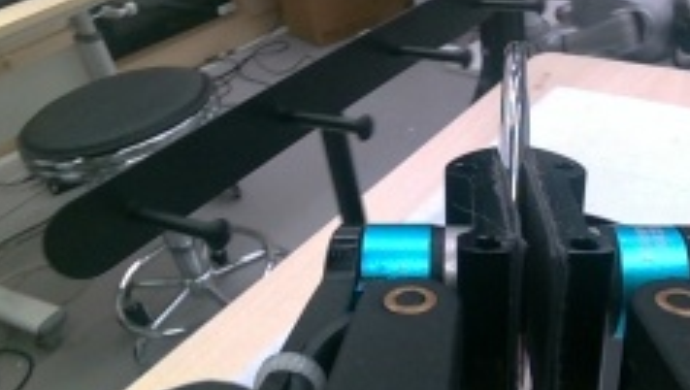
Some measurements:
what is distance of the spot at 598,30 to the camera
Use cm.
180.7 cm
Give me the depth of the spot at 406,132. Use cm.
193.3 cm
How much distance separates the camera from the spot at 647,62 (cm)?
179.7 cm
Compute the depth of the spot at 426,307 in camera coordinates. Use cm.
7.3 cm
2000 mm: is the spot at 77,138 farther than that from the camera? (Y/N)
N
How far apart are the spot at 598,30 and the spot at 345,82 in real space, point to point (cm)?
178.2 cm
